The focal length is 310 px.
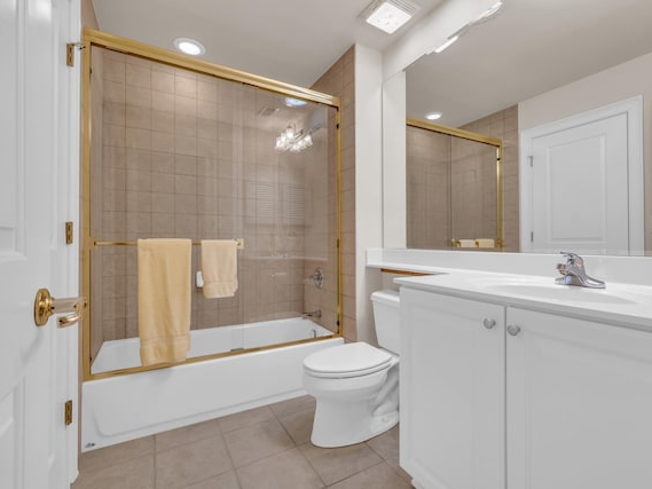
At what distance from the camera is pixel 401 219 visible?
220 centimetres

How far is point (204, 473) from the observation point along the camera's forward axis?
4.51 ft

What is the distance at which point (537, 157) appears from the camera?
1399mm

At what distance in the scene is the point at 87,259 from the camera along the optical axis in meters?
1.60

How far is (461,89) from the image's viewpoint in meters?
1.83

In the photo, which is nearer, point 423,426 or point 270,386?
point 423,426

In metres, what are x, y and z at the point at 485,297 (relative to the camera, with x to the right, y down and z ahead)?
(0.48, 0.16, 0.91)

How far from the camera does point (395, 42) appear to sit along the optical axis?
6.99 feet

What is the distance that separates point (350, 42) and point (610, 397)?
231 centimetres

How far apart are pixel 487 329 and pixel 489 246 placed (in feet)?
2.70

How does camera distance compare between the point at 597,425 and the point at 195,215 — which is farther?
the point at 195,215

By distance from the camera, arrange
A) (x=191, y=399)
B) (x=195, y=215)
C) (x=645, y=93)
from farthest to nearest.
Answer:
(x=195, y=215)
(x=191, y=399)
(x=645, y=93)

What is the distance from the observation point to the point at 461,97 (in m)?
1.83

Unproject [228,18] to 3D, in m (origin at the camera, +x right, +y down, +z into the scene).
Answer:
(-0.59, -1.37, 1.95)

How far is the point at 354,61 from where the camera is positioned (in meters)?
2.16

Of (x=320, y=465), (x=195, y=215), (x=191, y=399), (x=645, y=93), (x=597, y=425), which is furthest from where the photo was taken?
(x=195, y=215)

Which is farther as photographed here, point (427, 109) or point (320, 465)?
point (427, 109)

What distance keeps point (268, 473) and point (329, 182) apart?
1.79 metres

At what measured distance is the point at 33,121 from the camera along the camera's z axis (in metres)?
0.57

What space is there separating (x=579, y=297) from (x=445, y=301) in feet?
1.41

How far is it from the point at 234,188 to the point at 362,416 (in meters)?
1.58

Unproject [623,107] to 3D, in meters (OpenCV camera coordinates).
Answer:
(1.12, -0.51, 1.12)

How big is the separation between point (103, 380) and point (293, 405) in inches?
39.4
